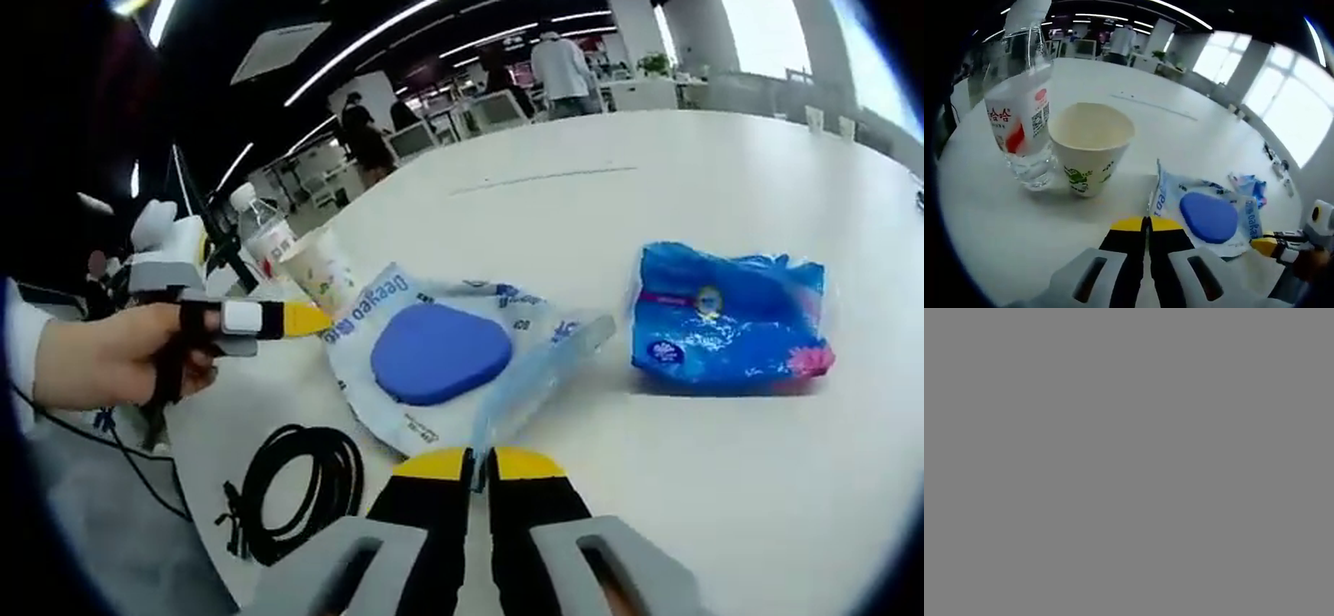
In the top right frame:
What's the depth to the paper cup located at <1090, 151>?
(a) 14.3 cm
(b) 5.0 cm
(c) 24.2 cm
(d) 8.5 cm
(d) 8.5 cm
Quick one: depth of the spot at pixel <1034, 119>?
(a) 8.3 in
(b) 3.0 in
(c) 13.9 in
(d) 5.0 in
(b) 3.0 in
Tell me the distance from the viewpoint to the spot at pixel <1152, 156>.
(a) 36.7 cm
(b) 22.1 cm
(b) 22.1 cm
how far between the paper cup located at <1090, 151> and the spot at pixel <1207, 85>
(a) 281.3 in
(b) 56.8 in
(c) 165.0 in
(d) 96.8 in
(d) 96.8 in
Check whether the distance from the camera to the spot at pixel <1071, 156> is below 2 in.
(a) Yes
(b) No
(b) No
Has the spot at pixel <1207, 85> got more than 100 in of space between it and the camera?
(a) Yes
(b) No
(b) No
